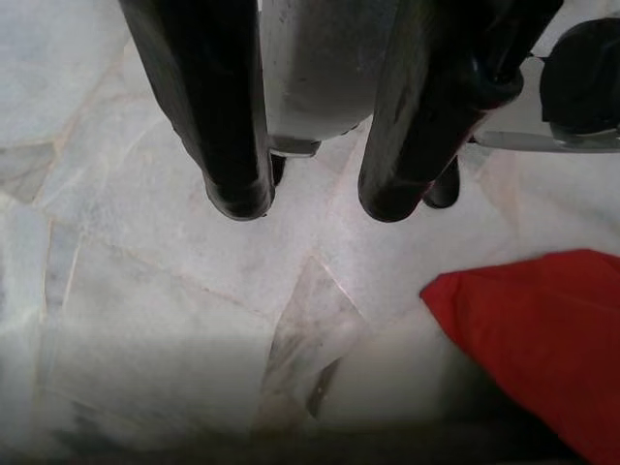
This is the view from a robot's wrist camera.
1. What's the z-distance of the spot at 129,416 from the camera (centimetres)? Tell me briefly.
From the lens, the spot at 129,416 is about 59.3 centimetres away.
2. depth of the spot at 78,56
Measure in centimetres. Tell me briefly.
The distance from the camera to the spot at 78,56 is 56.8 centimetres.
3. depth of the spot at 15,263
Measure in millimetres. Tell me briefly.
From the viewpoint of this photo, the spot at 15,263 is 568 millimetres away.
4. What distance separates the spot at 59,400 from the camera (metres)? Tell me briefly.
In this image, the depth of the spot at 59,400 is roughly 0.581 metres.
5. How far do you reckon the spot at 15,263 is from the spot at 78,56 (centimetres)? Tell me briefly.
The distance of the spot at 15,263 from the spot at 78,56 is about 32.4 centimetres.
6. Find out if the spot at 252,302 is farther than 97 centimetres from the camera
no
